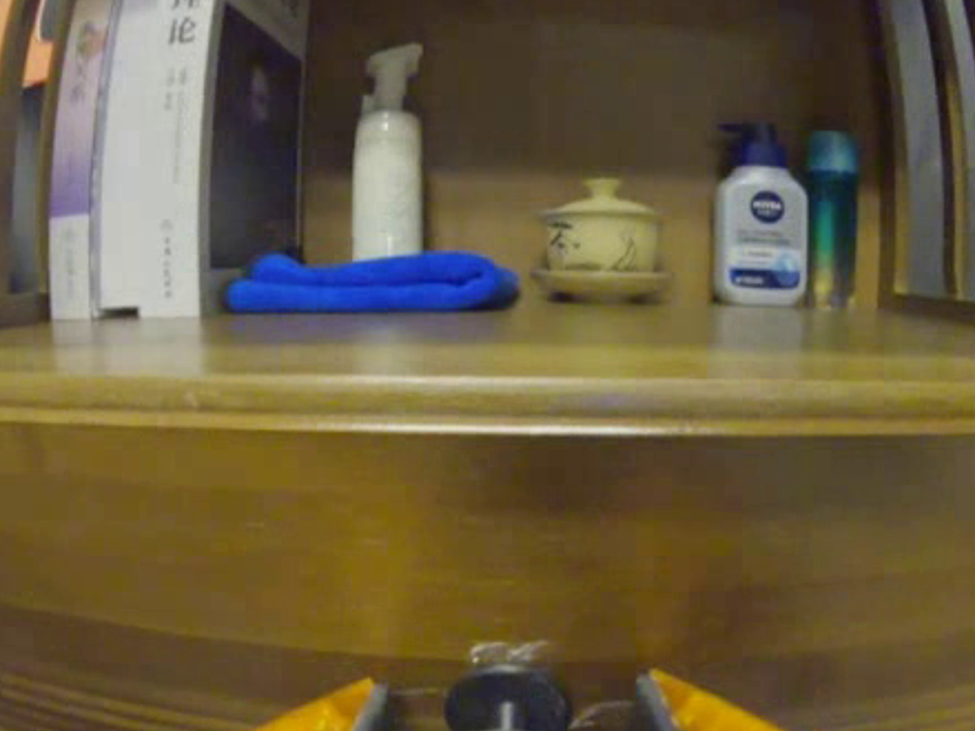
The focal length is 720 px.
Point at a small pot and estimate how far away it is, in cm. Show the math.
Pixel: (608, 227)
Edges: (546, 224), (659, 224)
Span in the image = 659 - 546 = 113 px
Actual span ≈ 6.5 cm
Depth = focal length · actual span / span in the image = 720 · 6.5 / 113 = 41.4 cm
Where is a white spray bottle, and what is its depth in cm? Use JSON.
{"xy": [391, 138], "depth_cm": 41.5}
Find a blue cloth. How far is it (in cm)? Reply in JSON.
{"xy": [430, 282], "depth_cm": 33.8}
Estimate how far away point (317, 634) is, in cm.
14.3
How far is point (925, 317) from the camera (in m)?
0.379
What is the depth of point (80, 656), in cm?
14.8
